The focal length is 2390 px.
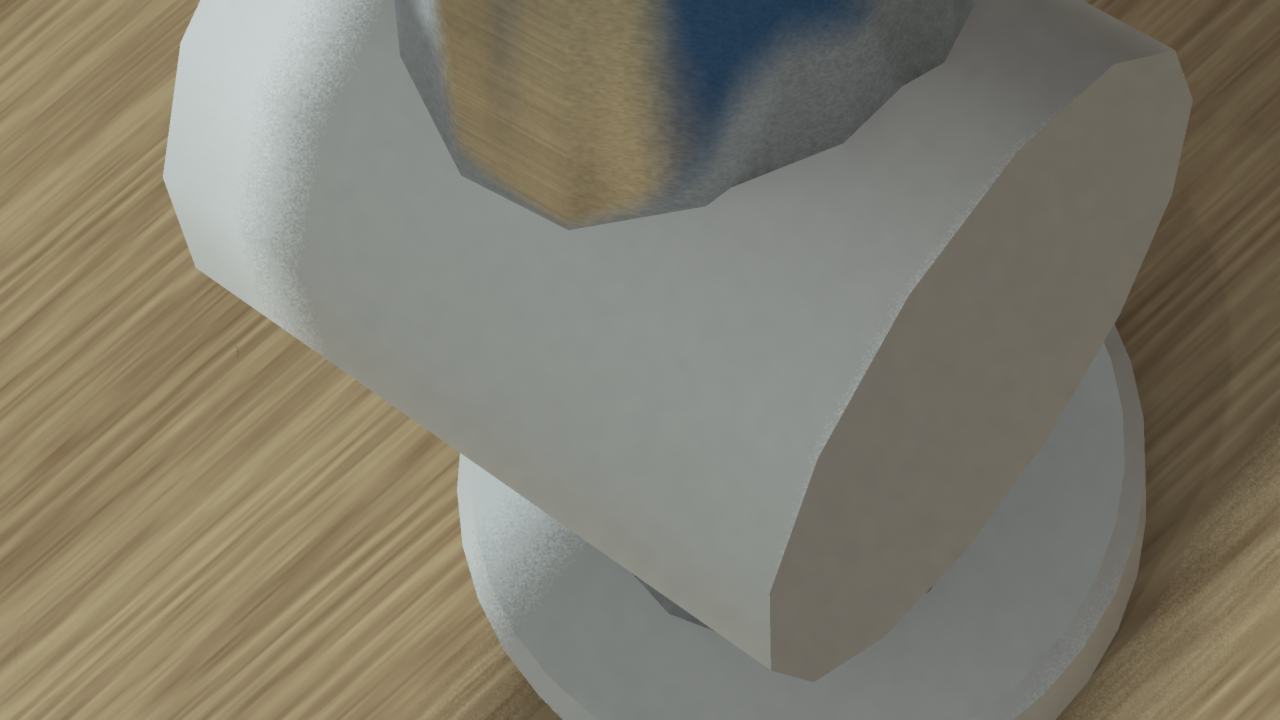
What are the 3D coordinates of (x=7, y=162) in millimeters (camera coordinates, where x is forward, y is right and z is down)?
(595, -157, -49)

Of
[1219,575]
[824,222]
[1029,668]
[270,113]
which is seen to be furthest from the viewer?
[1219,575]

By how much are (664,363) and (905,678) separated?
16.6cm

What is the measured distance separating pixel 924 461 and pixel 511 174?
0.076 metres

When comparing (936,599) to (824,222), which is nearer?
(824,222)

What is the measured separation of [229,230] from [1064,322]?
5.12 inches

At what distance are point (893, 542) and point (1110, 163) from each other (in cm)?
6.5

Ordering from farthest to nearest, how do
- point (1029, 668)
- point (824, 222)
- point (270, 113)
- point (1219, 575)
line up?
1. point (1219, 575)
2. point (1029, 668)
3. point (270, 113)
4. point (824, 222)

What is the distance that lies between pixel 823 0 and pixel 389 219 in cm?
8.0

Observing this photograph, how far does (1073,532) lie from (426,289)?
0.178m

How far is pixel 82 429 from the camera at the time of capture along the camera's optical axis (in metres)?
0.562

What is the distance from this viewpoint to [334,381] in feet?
1.817

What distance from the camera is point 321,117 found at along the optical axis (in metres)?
0.343

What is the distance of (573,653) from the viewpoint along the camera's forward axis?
0.481 metres

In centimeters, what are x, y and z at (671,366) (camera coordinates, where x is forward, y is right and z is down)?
(31.9, 0.4, 0.1)

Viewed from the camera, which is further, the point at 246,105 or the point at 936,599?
the point at 936,599

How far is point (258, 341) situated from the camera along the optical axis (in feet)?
1.843

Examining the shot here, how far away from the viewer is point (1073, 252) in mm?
356

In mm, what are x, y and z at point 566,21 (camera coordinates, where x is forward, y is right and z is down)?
(293, -9, -42)

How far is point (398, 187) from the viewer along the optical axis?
337 mm

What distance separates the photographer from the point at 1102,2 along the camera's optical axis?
55.1cm

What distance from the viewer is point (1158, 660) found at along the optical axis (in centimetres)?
49.2
